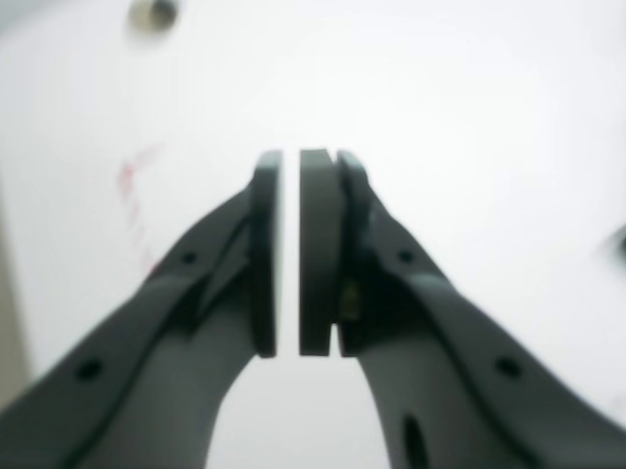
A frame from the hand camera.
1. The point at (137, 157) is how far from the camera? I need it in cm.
46.5 cm
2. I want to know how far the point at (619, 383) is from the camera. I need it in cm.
31.7 cm
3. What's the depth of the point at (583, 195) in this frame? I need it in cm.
33.7 cm
